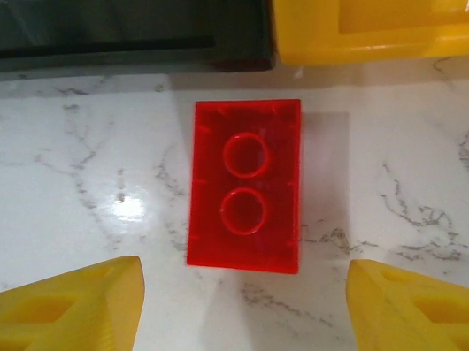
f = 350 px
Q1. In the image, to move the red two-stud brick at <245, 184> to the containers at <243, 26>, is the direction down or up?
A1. Up.

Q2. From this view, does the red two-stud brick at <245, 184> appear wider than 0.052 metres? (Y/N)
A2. N.

